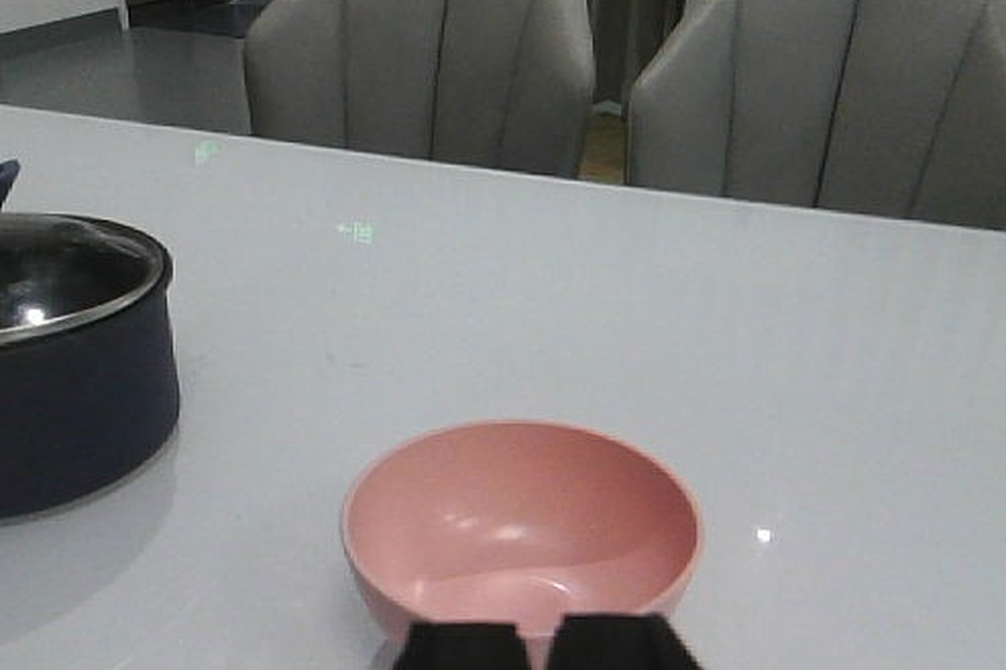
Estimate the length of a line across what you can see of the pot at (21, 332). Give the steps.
Actual size ≈ 14.4 cm
Edges: (24, 214), (24, 512)
Size in pixels = 512 - 214 = 298 px
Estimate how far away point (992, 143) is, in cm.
113.1
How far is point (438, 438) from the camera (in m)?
0.429
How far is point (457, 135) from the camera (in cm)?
139.3
